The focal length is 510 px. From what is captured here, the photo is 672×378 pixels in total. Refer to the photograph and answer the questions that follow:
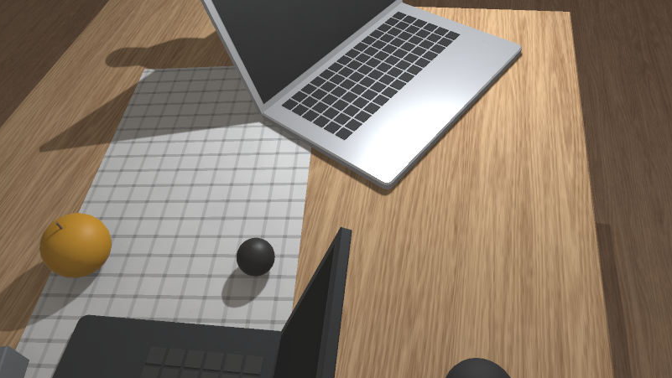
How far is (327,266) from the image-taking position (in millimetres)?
343

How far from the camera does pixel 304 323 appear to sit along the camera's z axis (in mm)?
369

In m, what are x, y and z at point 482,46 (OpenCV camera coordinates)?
(0.208, -0.202, 0.729)

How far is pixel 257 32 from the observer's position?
2.128 ft

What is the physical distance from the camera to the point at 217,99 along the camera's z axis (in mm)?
727

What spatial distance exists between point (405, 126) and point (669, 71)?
155.6cm

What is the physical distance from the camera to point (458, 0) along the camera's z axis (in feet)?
6.996

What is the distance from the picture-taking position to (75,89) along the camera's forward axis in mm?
773

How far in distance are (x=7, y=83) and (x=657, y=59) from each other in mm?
2459

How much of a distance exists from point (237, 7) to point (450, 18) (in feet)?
1.154

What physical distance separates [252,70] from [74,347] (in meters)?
0.375

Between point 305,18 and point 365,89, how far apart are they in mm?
126

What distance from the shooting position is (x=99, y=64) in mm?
807

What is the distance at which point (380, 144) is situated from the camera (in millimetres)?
628

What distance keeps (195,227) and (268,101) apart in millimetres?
202

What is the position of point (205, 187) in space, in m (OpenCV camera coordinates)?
(-0.160, -0.002, 0.625)

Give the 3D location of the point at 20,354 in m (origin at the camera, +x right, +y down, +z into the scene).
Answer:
(-0.303, 0.159, 0.489)

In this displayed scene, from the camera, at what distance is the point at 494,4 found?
209.0 centimetres
